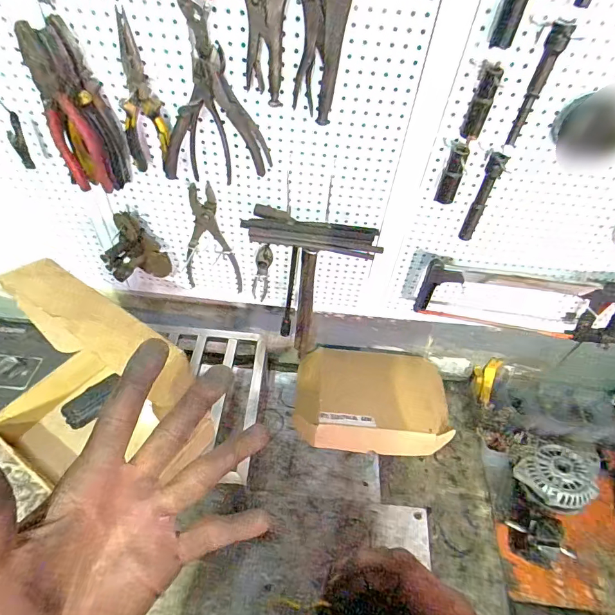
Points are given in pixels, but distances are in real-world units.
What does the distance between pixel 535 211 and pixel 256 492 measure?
0.740 m

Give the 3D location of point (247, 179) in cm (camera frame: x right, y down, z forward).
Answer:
(-9.2, -19.8, 62.0)

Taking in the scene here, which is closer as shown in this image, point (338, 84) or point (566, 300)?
point (338, 84)

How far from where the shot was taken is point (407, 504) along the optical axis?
0.863 meters

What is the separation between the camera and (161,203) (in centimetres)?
66.7

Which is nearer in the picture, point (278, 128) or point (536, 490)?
point (278, 128)

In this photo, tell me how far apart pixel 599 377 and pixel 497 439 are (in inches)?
12.83

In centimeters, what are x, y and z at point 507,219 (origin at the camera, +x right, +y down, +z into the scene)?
(32.0, -14.1, 64.2)

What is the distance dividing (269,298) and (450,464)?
568 mm

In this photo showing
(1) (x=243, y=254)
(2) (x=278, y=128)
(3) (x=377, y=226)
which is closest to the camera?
(2) (x=278, y=128)

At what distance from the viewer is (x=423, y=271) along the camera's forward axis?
0.742 metres

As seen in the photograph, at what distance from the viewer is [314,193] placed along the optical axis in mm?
630

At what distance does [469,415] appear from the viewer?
101.0 centimetres

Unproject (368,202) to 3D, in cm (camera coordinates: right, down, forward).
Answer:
(9.8, -16.8, 64.3)

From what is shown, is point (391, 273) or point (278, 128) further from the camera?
point (391, 273)

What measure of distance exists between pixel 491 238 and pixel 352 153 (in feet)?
0.928

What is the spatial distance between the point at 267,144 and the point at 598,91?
425 millimetres

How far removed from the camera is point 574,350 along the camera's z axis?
98.2cm

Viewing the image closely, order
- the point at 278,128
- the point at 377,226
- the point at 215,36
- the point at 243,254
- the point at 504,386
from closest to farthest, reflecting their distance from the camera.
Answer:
the point at 215,36 → the point at 278,128 → the point at 377,226 → the point at 243,254 → the point at 504,386

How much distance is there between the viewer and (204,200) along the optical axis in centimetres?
64.8

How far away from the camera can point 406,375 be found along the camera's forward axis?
98.5 centimetres

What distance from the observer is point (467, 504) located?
2.869 feet

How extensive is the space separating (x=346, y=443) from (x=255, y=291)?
391 millimetres
